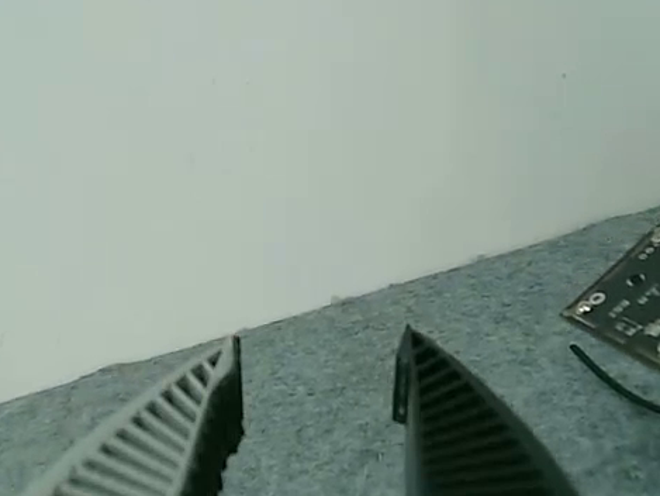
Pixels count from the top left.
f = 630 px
Between the spot at pixel [307, 485] and the spot at pixel [189, 165], the one that lies farther from the camera is the spot at pixel [189, 165].
The distance separating the spot at pixel [307, 485] and the spot at pixel [390, 417] is roughly 64 mm.
Seen from the camera, the spot at pixel [390, 417] lies at a depth of 373 mm.
From where the picture was taken, the spot at pixel [327, 313] is about 502 mm away.
Going straight from the spot at pixel [595, 493] to the spot at pixel [603, 389] covers 76 mm.
The estimated depth of the spot at pixel [603, 389] from the camera is 356 mm.
